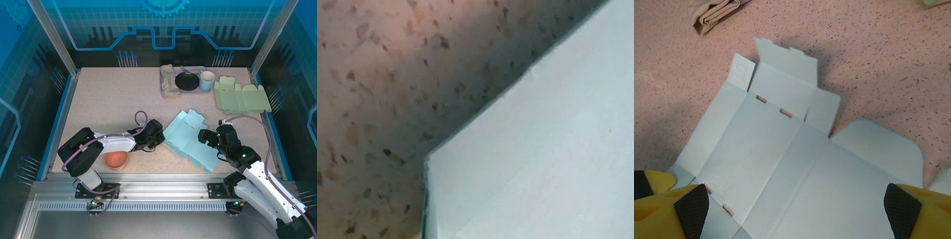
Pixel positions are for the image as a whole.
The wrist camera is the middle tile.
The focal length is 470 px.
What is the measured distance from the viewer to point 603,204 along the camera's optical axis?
0.171 m

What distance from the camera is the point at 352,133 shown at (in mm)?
101

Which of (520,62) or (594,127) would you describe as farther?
(594,127)

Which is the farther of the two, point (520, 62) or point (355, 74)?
point (520, 62)

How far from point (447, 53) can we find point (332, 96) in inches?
1.24

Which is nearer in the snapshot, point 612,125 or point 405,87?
point 405,87

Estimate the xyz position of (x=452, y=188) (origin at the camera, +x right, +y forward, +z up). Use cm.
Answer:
(-0.6, 12.2, -1.8)

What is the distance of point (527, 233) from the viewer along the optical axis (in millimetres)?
146

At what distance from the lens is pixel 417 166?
0.378 ft

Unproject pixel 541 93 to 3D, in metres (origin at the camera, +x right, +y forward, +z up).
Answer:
(0.018, 0.137, 0.007)

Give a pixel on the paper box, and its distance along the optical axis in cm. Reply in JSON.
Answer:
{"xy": [600, 190], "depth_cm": 16.8}

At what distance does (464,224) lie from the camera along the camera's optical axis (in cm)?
12.7

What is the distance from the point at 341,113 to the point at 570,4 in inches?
3.04

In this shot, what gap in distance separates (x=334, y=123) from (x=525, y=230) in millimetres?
72

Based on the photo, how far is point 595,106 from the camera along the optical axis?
0.157 meters

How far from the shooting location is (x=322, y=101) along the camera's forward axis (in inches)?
3.75

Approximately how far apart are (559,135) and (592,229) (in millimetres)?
43

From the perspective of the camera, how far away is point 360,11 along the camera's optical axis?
0.319 feet
